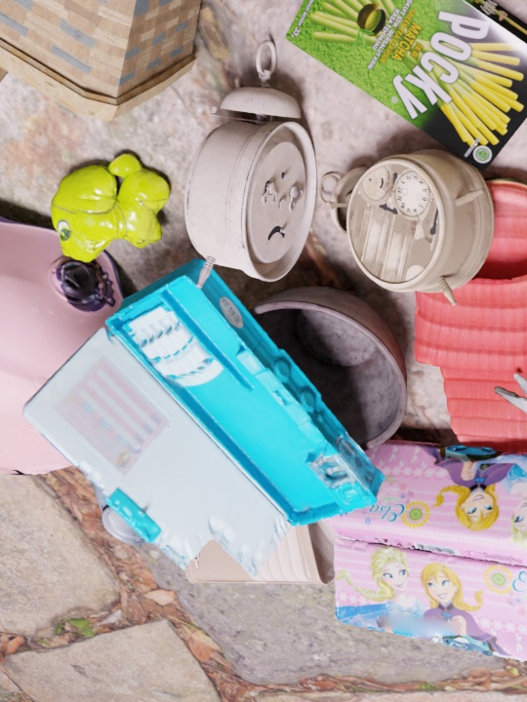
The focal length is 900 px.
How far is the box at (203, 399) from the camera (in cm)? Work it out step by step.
Edge pixels: (132, 294), (329, 518)
Actual size ≈ 22.1 cm
Apparent size = √((329 - 132)² + (518 - 294)²) = 298 px
Depth = focal length × actual size / apparent size = 900 × 22.1 / 298 = 66.7 cm
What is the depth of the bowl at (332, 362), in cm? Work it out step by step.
Edge pixels: (280, 291), (395, 431)
Actual size ≈ 13.8 cm
Apparent size = √((395 - 280)² + (431 - 291)²) = 181 px
Depth = focal length × actual size / apparent size = 900 × 13.8 / 181 = 68.6 cm
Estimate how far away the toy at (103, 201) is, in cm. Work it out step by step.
Edge pixels: (51, 199), (168, 199)
Actual size ≈ 8.8 cm
Apparent size = 168 - 51 = 117 px
Depth = focal length × actual size / apparent size = 900 × 8.8 / 117 = 67.7 cm
